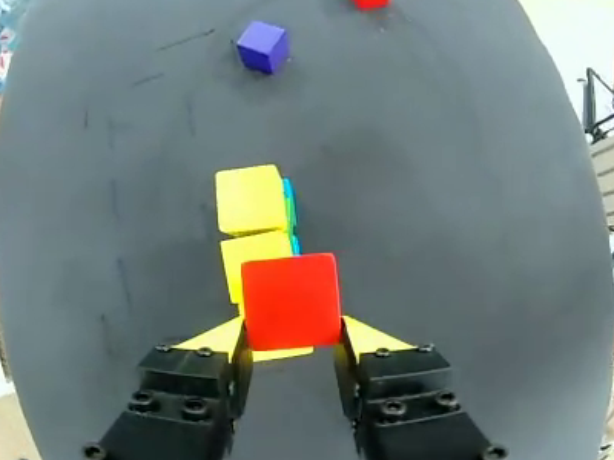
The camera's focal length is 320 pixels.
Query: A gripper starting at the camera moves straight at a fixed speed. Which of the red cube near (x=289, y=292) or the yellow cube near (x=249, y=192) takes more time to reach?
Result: the yellow cube
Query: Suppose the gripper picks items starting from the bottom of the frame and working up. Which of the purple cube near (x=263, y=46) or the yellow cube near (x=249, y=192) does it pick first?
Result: the yellow cube
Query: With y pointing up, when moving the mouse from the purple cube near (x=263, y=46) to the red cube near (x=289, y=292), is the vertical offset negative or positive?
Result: negative
